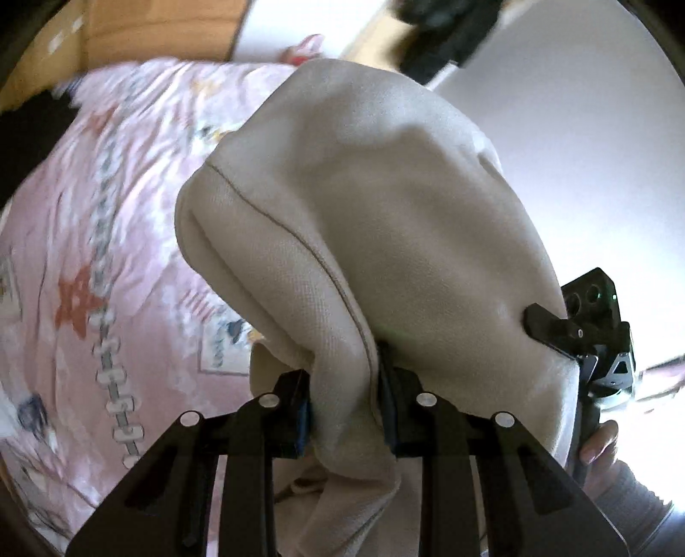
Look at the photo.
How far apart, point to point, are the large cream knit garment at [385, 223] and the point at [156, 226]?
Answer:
58.0cm
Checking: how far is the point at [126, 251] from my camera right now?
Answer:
42.4cm
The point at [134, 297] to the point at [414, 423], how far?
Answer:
56.8cm
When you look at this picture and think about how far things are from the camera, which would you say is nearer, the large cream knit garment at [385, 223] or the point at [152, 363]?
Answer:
the large cream knit garment at [385, 223]
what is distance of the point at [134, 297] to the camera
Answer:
41.3cm
